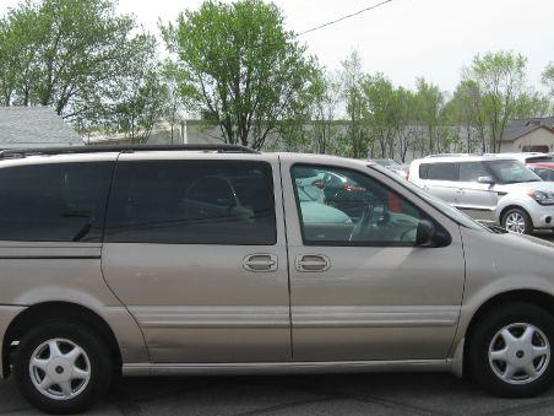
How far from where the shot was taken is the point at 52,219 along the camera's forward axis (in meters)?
4.99

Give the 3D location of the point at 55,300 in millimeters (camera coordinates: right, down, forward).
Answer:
(-1494, 621, 4831)

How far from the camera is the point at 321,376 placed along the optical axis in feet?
19.0

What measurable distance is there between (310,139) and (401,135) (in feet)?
53.0

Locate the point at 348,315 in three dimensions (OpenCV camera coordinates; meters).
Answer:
(0.48, 0.73, 4.92)

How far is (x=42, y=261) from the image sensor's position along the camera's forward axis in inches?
191

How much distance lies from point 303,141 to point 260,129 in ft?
15.5

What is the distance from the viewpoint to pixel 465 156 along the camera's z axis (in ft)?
53.7

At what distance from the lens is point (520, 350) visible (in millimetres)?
5097

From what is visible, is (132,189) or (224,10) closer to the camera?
(132,189)

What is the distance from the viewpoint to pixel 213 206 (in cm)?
503

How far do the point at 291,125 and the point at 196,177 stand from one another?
49.7m

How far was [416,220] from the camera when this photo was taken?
512 cm

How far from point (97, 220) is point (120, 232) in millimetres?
188

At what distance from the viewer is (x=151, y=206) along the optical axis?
5022mm

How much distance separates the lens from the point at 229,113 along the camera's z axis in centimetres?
5223

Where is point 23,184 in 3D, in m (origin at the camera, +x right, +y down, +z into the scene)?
(-1.79, -0.17, 5.07)

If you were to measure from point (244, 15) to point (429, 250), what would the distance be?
48258 millimetres

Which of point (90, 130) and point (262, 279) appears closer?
point (262, 279)

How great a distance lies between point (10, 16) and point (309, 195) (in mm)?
49399

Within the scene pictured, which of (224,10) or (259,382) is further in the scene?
(224,10)
